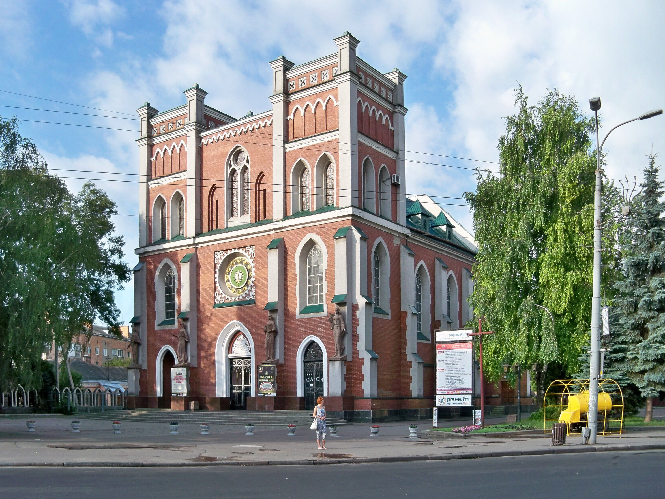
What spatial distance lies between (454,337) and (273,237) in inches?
495

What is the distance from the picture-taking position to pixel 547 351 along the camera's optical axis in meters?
26.3

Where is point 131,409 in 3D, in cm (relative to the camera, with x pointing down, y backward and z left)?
(932, -3874, 1173)

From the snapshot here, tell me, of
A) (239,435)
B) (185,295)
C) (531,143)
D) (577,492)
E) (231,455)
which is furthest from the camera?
(185,295)

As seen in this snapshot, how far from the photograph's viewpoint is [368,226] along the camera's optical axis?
1315 inches

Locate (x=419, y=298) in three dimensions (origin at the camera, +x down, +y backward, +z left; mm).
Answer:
(2900, -39160, -5125)

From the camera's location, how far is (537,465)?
14714 millimetres

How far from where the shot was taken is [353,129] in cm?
3275

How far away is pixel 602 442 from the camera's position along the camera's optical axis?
63.6 feet

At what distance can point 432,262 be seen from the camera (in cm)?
4013

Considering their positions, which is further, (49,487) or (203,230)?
(203,230)

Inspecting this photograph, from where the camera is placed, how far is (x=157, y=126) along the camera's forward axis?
41.4 m

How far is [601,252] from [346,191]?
12543mm

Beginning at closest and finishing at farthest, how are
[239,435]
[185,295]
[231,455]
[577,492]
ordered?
[577,492]
[231,455]
[239,435]
[185,295]

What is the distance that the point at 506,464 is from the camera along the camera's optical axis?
1521cm

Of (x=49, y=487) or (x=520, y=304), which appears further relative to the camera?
(x=520, y=304)

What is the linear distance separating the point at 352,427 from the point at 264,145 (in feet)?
52.3

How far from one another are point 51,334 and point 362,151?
17121 millimetres

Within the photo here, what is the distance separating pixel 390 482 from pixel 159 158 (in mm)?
32516

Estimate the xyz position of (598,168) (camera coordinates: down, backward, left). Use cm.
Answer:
(-243, -1996, -798)

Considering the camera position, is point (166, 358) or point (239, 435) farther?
point (166, 358)

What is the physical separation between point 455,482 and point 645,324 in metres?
18.6

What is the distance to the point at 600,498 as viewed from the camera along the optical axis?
10.2 m
